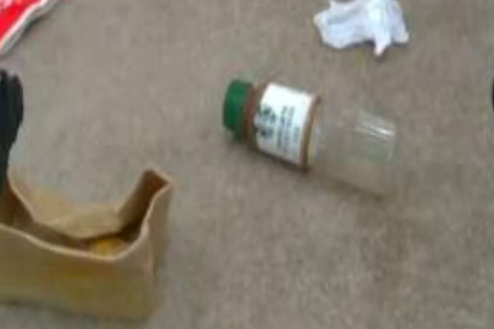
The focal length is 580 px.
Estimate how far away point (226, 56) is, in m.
0.69
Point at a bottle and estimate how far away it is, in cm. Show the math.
Pixel: (291, 125)
Endpoints: (224, 103), (394, 161)
Apparent size = sqrt((394 - 224)**2 + (161 - 103)**2) = 180 px
Actual size ~ 16.3 cm
Depth = focal length * actual size / apparent size = 580 * 16.3 / 180 = 52.5 cm
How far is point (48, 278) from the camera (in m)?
0.44
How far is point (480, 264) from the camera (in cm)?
47.9
